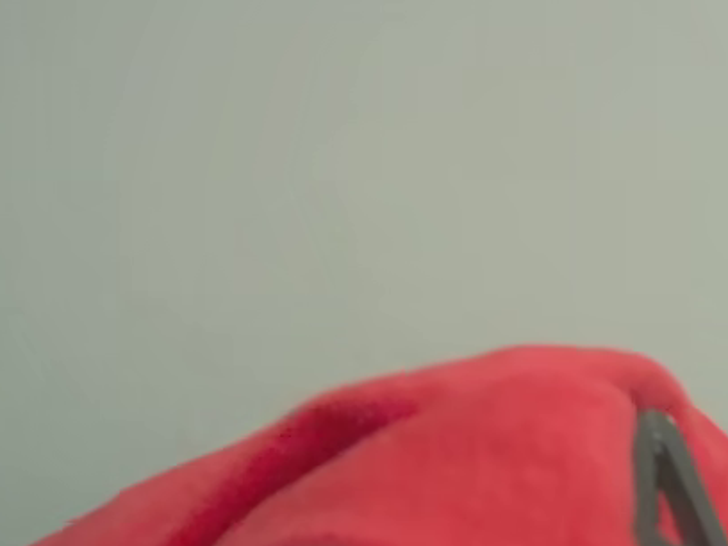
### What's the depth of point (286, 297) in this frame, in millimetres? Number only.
617

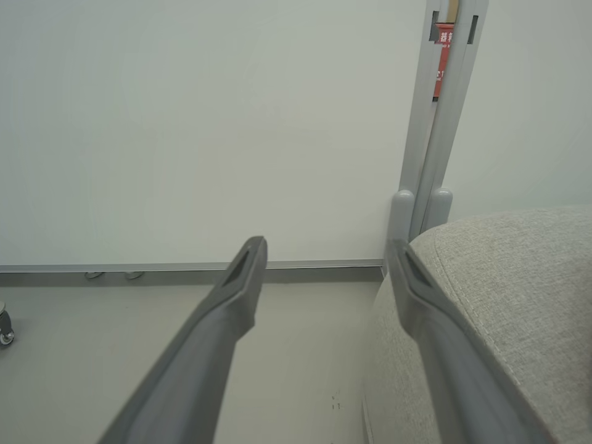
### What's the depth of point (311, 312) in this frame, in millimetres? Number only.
590

